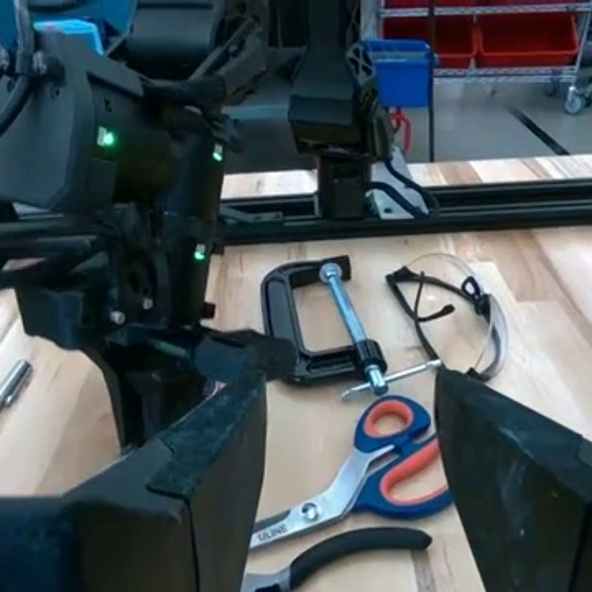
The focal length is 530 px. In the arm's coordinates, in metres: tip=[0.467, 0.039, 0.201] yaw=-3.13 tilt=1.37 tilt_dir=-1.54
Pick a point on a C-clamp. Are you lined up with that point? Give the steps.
C-clamp: pixel (326, 321)
Where the gripper would land if lowered vertically: below the picture
Offset right in the picture ≈ -0.005 m
Offset up in the picture ≈ 0.280 m
Picture right, in the arm's axes = (cos(yaw), sin(yaw)) = (cos(-3.13), sin(-3.13)) = (-1.000, -0.012)
Picture up, in the arm's axes = (-sin(yaw), cos(yaw)) = (0.012, -1.000)
Move = offset right × picture right + offset up × picture up = -0.005 × (-1.000, -0.012) + 0.280 × (0.012, -1.000) = (0.008, -0.280) m
Goal = tip + move = (0.467, 0.039) + (0.008, -0.280) = (0.475, -0.241) m
Length of the move = √(0.008² + (-0.280)²) = 0.280 m
Lined up (within 0.02 m)? 0.280 ≥ 0.02, so no
